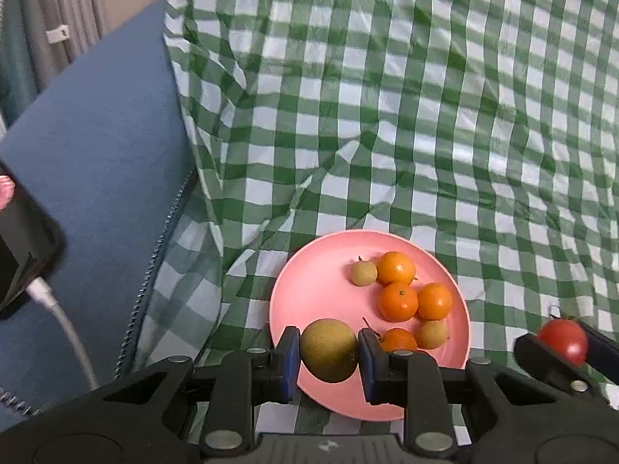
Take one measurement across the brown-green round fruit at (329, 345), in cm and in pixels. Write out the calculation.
Real size: about 2.4 cm
Edges: (329, 318), (329, 383)
Size in pixels = 383 - 318 = 65 px
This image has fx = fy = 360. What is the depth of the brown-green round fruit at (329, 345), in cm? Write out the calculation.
Depth = focal length * real size / size in pixels = 360 * 2.4 / 65 = 13.3 cm
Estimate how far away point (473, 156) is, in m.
0.51
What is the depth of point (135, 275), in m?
0.28
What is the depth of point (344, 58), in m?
0.47
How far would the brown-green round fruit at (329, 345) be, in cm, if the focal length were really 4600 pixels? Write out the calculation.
Depth = focal length * real size / size in pixels = 4600 * 2.4 / 65 = 169.8 cm
